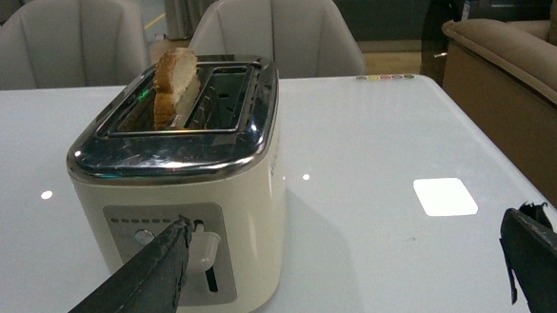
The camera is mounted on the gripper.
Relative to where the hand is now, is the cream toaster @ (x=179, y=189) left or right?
Left.
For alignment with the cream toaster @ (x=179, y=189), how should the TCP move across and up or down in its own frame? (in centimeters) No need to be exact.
9 cm left, 9 cm down.
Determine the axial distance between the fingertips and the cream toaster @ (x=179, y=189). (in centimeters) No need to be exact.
~13 cm.
